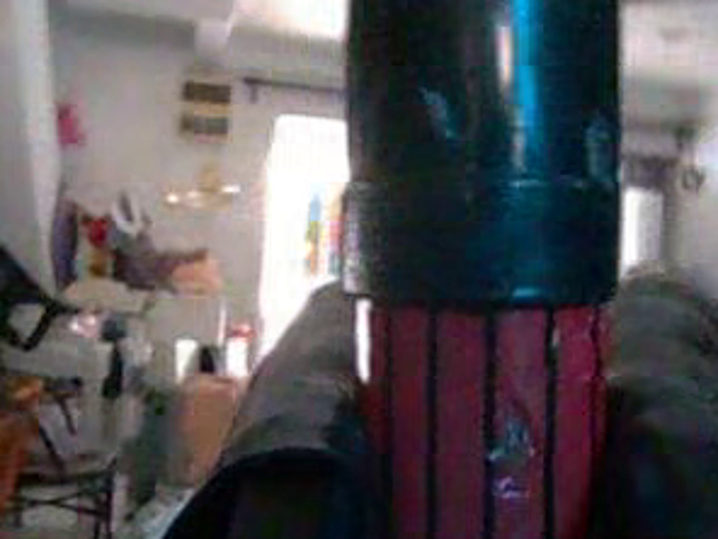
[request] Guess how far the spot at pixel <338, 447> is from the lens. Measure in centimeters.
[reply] 7.2
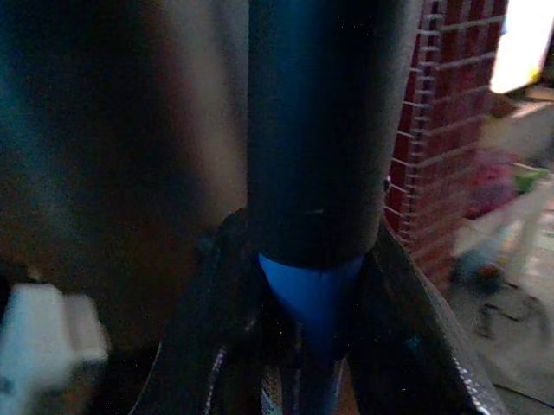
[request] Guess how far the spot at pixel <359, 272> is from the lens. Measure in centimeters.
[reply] 6.7
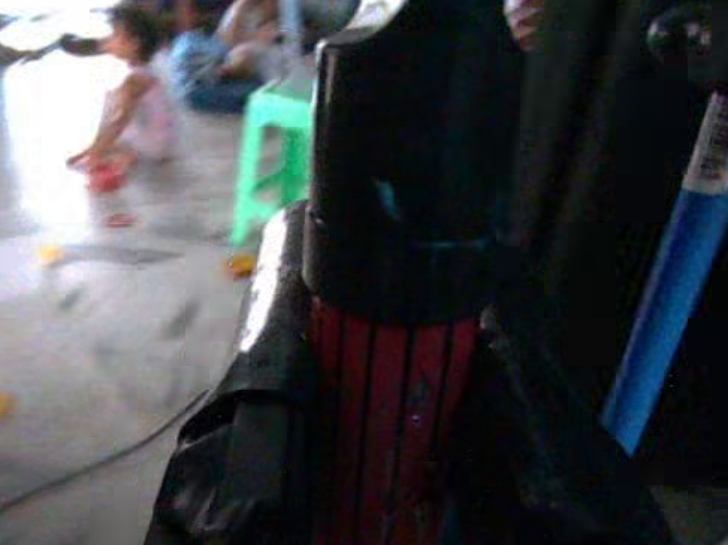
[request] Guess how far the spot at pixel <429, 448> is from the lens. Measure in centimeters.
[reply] 7.4
